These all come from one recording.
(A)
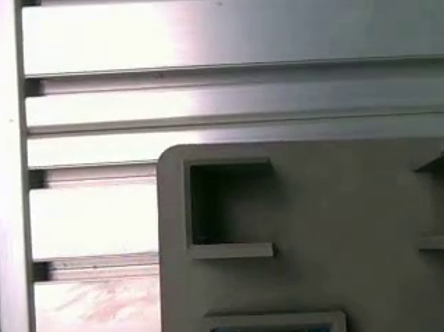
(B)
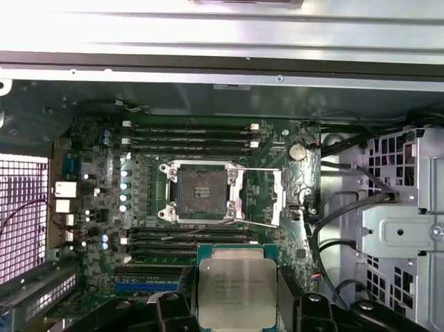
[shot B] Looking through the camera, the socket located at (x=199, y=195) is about 0.328 metres away.
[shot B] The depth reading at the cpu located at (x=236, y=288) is 0.150 metres.
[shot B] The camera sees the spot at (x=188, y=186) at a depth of 0.328 metres.
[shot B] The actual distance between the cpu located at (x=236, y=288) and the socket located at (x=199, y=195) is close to 0.185 metres.
